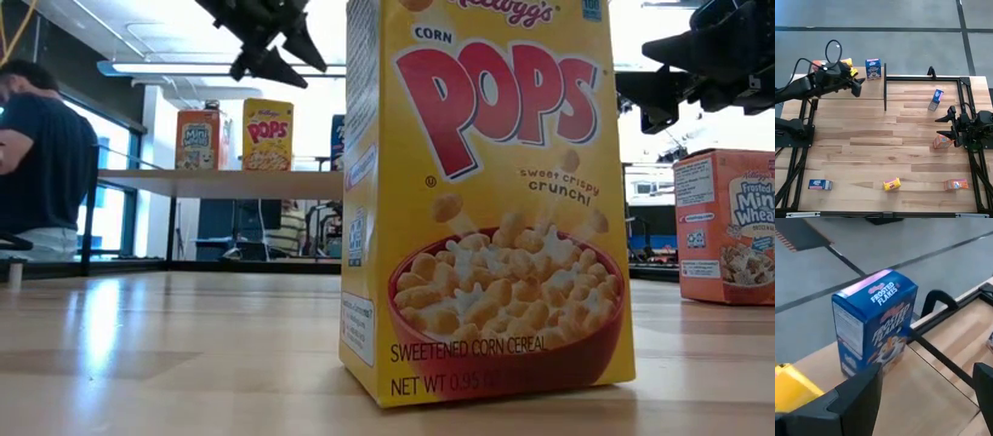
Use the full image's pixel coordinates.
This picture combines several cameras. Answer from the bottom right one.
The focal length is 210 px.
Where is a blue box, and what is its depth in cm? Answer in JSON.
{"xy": [875, 324], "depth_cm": 17.7}
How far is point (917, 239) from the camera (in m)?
3.10
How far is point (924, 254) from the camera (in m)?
2.79
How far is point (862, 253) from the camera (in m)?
2.54
